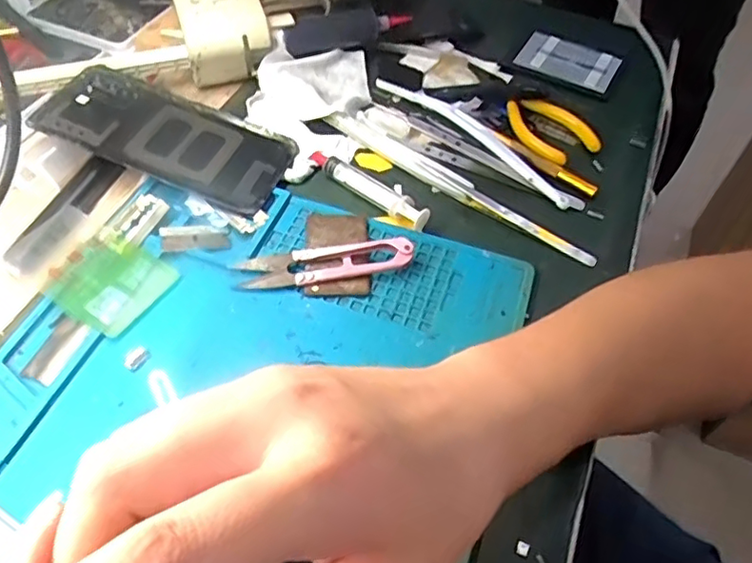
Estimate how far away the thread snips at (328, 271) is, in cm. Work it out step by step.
Opposite edges: (241, 267), (414, 244)
True size ≈ 10.0 cm
Size in the image = √((414 - 241)² + (267 - 244)²) = 175 px
Focal length ≈ 610 px
Depth = focal length × true size / size in the image = 610 × 10.0 / 175 = 34.9 cm
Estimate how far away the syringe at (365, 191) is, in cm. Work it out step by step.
Opposite edges: (311, 155), (426, 223)
True size ≈ 8.6 cm
Size in the image = √((426 - 311)² + (223 - 155)²) = 134 px
Depth = focal length × true size / size in the image = 610 × 8.6 / 134 = 39.1 cm
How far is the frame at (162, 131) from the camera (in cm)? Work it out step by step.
Opposite edges: (54, 92), (277, 184)
True size ≈ 15.8 cm
Size in the image = √((277 - 54)² + (184 - 92)²) = 241 px
Depth = focal length × true size / size in the image = 610 × 15.8 / 241 = 40.0 cm
